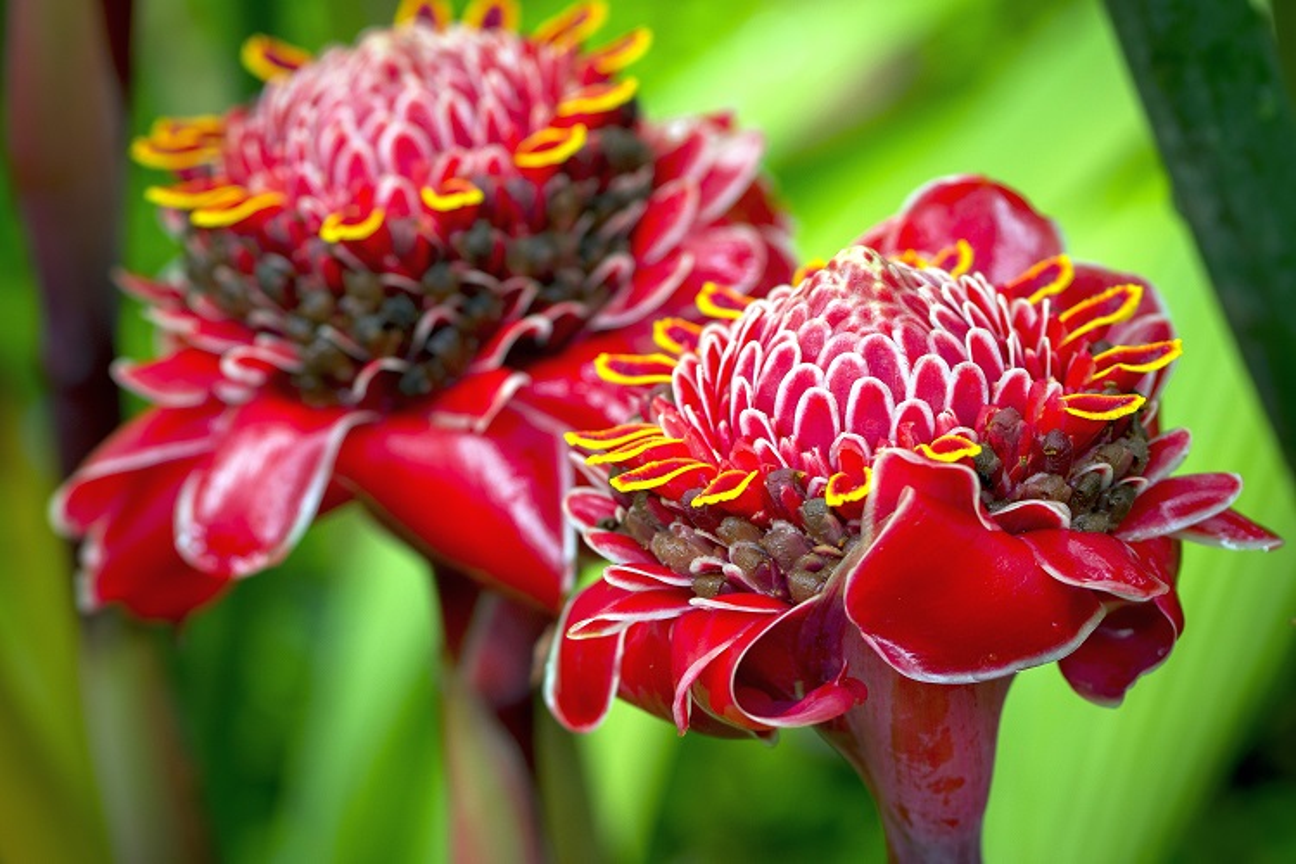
Determine whether the red petal @ (x=961, y=597) is positioned farther from the camera than point (x=609, y=325).
Answer:
no
The flower center @ (x=863, y=398) is how far from the camera? Tell me briefly.
Answer:
Seen from the camera, the flower center @ (x=863, y=398) lies at a depth of 43 cm.
What depth would a depth sensor at the camera report for point (x=697, y=664)? Tell me briefly.
Answer:
Point (x=697, y=664) appears at a camera distance of 41 cm.
how far is it the flower center @ (x=863, y=398) to point (x=503, y=676)
Tell me briefly.
Answer:
Point (x=503, y=676) lies at a distance from the flower center @ (x=863, y=398) of about 18 cm.
What depth does the camera see point (x=503, y=676) at? Tell me briefly.
Answer:
Looking through the camera, point (x=503, y=676) is about 58 cm away.
distance from camera to point (x=1248, y=222)? Tell me briefly.
Answer:
The camera sees point (x=1248, y=222) at a depth of 48 cm.
Please compute the straight-line distance between point (x=697, y=664) and the red petal @ (x=961, y=597). Tell me briefly.
Answer:
A string stretched from point (x=697, y=664) to the red petal @ (x=961, y=597) would measure 5 cm.
Work out how far point (x=1248, y=222) is from point (x=609, y=325). Tell me briefly.
Answer:
The segment joining point (x=1248, y=222) and point (x=609, y=325) has a length of 16 cm.
